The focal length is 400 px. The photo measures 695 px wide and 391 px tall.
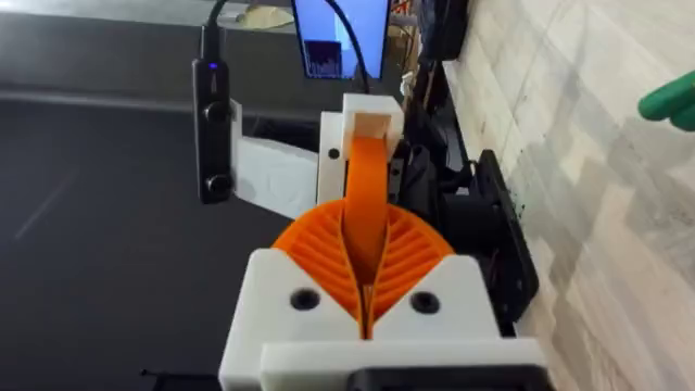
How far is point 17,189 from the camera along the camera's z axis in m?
2.678

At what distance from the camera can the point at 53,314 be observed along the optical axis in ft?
6.772

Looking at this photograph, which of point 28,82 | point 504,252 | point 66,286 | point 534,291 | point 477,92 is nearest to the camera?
point 534,291

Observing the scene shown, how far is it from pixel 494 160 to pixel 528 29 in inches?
5.69

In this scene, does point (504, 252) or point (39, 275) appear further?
point (39, 275)

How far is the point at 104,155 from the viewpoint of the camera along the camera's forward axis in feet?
9.945

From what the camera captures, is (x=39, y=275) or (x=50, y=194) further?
(x=50, y=194)

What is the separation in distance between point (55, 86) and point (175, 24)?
1.297 meters

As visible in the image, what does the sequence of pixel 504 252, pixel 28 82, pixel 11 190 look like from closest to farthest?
pixel 504 252
pixel 11 190
pixel 28 82

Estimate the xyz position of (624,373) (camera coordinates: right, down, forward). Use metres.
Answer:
(0.164, 0.110, 0.238)

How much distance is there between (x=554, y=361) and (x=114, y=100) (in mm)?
3993

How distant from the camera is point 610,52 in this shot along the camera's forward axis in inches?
10.84

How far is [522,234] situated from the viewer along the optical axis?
0.389 meters

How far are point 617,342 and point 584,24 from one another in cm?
23.3

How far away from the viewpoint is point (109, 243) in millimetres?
2419

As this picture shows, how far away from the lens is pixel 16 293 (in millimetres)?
2149

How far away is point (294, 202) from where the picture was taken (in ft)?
1.055

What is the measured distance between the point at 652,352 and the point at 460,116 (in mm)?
467

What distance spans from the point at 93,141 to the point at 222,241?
1.571m

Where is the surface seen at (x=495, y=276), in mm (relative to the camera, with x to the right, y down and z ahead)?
(151, 91, 418)

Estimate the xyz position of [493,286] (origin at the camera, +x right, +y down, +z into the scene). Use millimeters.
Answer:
(151, 103, 423)

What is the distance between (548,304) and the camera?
1.086 feet

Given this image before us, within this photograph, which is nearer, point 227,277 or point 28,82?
point 227,277
